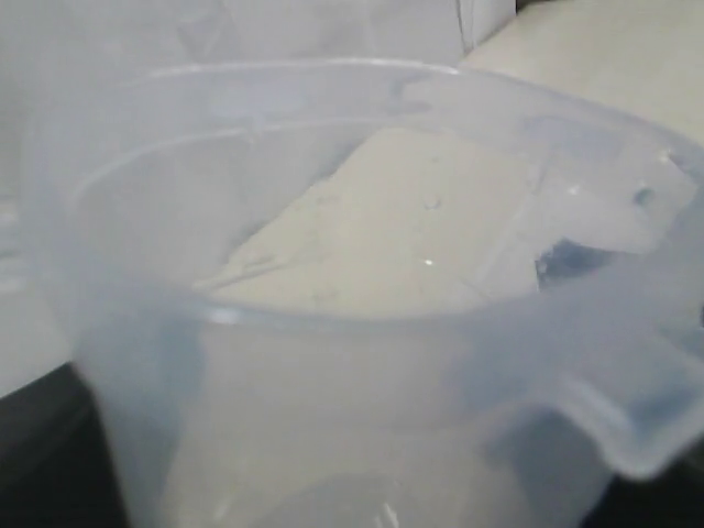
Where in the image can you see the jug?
[353, 298]

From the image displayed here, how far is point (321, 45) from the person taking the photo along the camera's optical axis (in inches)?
21.76

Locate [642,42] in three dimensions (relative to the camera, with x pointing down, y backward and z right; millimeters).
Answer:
(-211, -586, 314)

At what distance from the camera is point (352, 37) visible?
58.8cm

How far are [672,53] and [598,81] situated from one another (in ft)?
0.27

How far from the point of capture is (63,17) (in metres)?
0.35

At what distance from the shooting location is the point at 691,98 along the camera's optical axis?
0.45 m

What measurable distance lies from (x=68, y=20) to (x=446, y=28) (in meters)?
0.51

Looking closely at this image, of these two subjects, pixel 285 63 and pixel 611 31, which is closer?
pixel 285 63

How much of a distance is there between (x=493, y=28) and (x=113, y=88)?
1.879 feet

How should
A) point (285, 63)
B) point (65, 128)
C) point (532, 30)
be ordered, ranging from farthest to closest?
point (532, 30) > point (285, 63) > point (65, 128)

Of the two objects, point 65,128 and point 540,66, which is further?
point 540,66

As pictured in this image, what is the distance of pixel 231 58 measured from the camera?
466 mm

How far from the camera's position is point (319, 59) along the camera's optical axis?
0.55 metres

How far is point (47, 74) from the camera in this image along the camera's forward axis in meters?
0.35

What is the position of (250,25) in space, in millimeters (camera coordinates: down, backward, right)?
(-188, -480, -88)

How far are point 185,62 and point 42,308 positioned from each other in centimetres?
21.2

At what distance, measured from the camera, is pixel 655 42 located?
0.58m
